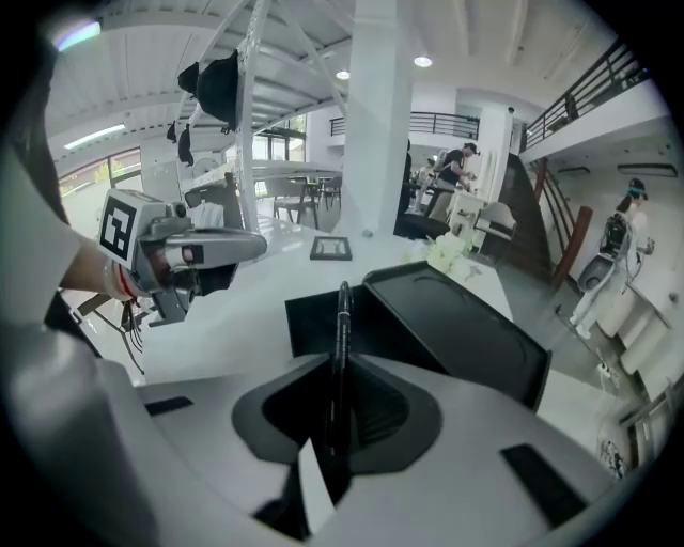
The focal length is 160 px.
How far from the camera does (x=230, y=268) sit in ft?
0.60

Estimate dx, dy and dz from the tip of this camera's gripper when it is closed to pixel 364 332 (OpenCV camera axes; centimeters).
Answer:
(3.8, 3.4, 12.6)

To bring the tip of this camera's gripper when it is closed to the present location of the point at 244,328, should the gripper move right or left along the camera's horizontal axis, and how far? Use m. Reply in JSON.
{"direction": "left", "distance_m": 0.150}

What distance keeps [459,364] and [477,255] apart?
262.8 centimetres

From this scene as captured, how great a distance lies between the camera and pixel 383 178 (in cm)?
58.9

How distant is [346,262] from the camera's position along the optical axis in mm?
424

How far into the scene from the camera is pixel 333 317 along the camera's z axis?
236 mm

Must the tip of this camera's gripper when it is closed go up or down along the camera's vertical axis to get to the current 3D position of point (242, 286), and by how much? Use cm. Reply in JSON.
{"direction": "up", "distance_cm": 2.8}

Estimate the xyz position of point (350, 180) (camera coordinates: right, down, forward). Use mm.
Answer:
(26, -430, 666)

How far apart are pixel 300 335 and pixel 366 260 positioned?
28.8cm

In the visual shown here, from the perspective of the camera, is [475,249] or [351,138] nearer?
[351,138]

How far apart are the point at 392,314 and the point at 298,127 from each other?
713.4 cm

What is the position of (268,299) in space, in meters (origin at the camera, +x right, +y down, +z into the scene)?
(-0.141, 0.046, 0.283)

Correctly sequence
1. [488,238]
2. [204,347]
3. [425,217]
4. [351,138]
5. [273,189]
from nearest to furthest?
[204,347] < [351,138] < [425,217] < [273,189] < [488,238]

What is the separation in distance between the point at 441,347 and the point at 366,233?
0.52 meters

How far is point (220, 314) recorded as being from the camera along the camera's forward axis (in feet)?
0.78

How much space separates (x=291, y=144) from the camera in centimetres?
470.1

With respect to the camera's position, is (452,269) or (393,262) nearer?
(452,269)

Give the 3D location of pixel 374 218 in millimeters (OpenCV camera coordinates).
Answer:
(135, -252, 689)

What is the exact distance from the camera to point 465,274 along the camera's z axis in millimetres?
297

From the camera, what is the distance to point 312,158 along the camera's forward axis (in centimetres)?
516.9

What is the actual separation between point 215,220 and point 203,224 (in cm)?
9.7

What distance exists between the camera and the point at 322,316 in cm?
22.7

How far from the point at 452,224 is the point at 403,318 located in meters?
2.63

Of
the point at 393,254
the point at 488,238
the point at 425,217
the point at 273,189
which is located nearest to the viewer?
the point at 393,254

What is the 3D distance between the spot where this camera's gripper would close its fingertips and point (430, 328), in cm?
11.9

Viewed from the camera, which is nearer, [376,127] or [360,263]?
[360,263]
